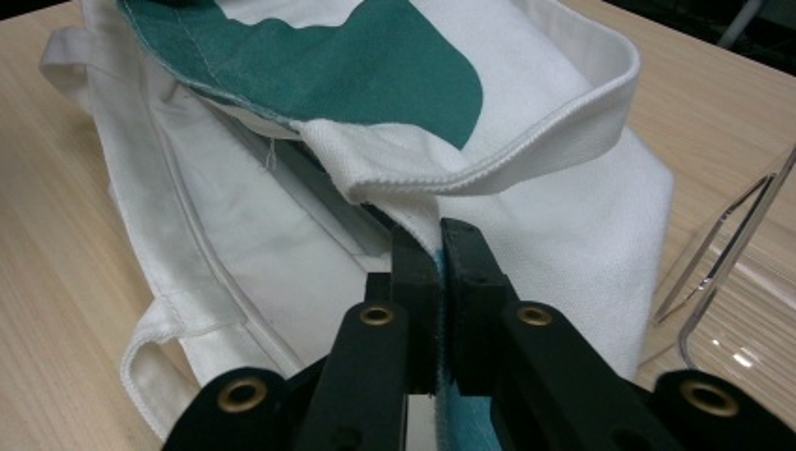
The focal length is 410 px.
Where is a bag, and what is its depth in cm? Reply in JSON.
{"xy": [520, 160], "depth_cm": 12.0}
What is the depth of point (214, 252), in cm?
19.0
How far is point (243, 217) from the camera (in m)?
0.203
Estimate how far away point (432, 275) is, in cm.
8.3
